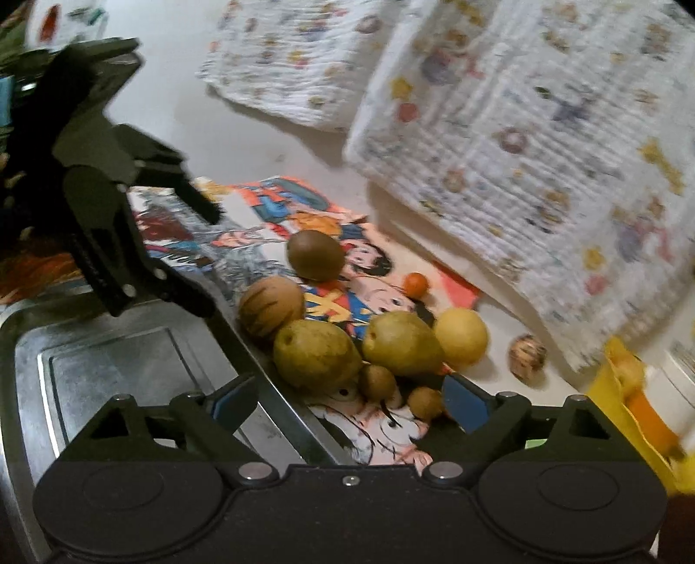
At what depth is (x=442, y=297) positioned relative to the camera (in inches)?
16.30

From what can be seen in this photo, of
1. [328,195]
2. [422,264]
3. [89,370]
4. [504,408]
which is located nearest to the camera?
[504,408]

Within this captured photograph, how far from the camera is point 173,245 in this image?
0.949 feet

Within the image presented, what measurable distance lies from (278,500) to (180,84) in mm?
1010

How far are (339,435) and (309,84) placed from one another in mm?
496

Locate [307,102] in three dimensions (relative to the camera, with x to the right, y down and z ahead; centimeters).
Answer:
(-7.0, -30.7, 43.6)

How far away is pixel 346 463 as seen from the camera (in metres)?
0.182

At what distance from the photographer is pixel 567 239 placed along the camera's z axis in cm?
30.8

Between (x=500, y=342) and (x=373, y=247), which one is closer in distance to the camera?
(x=500, y=342)

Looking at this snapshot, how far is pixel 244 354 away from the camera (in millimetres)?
224

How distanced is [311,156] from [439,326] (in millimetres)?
364

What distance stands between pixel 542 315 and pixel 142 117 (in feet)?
4.270

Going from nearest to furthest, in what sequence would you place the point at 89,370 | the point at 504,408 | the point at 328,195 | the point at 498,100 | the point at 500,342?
the point at 504,408, the point at 89,370, the point at 498,100, the point at 500,342, the point at 328,195

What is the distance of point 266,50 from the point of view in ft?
1.535

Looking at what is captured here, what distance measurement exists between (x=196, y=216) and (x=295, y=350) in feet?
0.797

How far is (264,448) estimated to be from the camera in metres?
0.182

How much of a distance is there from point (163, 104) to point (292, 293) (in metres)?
0.955

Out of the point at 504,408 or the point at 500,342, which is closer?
the point at 504,408

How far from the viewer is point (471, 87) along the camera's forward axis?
0.310 meters

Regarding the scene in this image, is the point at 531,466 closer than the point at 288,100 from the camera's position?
Yes

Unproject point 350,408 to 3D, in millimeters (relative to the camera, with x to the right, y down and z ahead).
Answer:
(-1, 82, 233)

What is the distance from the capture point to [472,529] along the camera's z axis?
1.49 inches

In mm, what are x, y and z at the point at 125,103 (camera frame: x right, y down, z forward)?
(-960, -829, 934)
